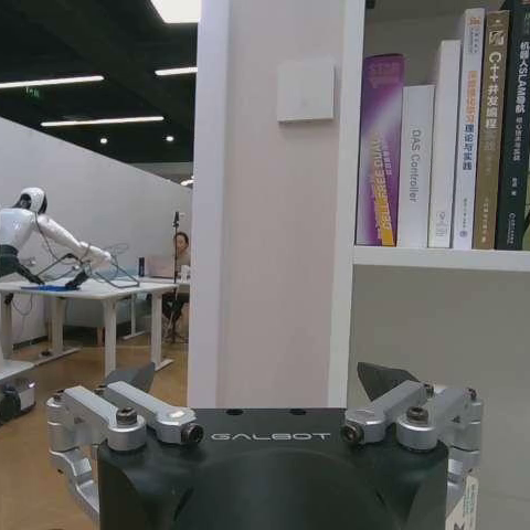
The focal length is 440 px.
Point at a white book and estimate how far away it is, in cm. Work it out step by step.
Position in the image: (417, 98)
Edge pixels: (399, 165), (429, 167)
Size in pixels = sqrt((429 - 399)**2 + (167 - 165)**2) = 30 px
Physical size ~ 3.0 cm
Depth = focal length * physical size / size in pixels = 440 * 3.0 / 30 = 44.0 cm
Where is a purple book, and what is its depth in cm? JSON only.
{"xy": [383, 71], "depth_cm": 46.0}
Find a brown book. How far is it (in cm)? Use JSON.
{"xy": [496, 19], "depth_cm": 42.3}
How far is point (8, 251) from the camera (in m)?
2.580
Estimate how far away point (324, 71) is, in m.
0.656
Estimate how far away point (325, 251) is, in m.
0.671
